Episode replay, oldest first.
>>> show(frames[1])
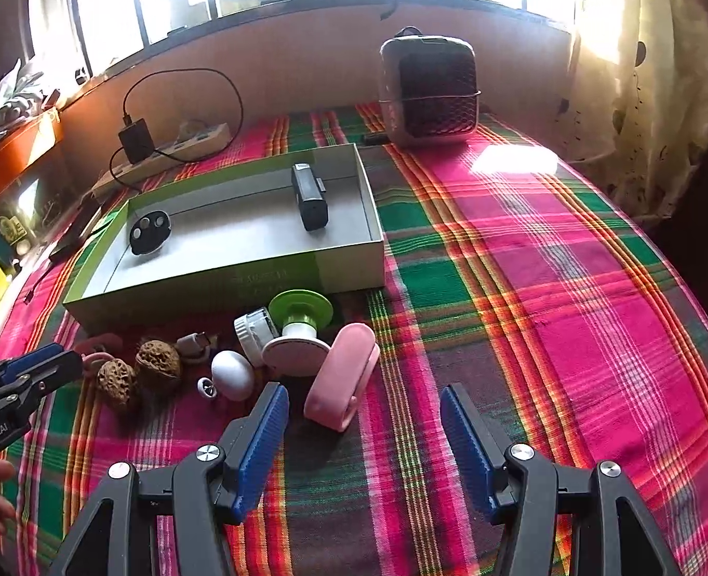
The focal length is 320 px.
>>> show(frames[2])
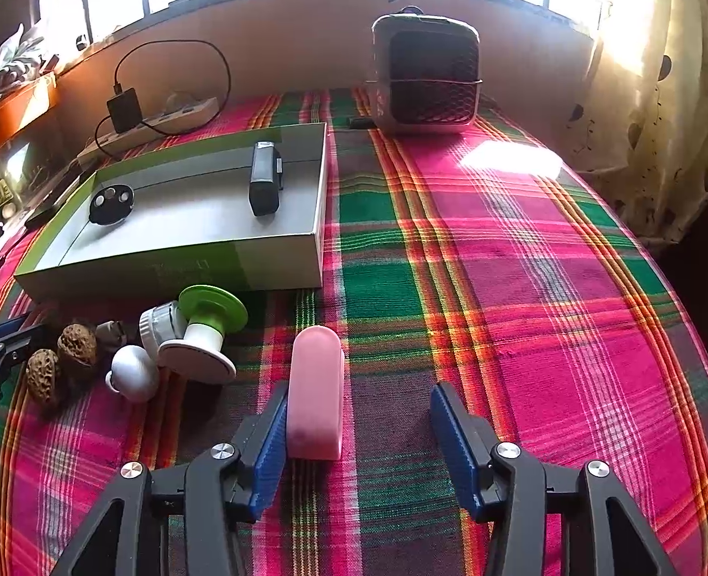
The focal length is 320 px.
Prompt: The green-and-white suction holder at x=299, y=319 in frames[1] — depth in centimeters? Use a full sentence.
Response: From where the picture was taken, the green-and-white suction holder at x=299, y=319 in frames[1] is about 15.2 centimetres away.

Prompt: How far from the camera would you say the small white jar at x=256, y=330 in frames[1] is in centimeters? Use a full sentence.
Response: The depth of the small white jar at x=256, y=330 in frames[1] is 14.8 centimetres.

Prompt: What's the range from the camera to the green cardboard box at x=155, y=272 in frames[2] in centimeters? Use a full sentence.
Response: Looking through the camera, the green cardboard box at x=155, y=272 in frames[2] is about 14.4 centimetres away.

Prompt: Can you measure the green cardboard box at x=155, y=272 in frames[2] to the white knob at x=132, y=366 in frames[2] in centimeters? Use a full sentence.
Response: From the green cardboard box at x=155, y=272 in frames[2] to the white knob at x=132, y=366 in frames[2] it is 5.4 centimetres.

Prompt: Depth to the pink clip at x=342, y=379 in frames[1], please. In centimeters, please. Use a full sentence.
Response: The camera's distance to the pink clip at x=342, y=379 in frames[1] comes out to 12.9 centimetres.

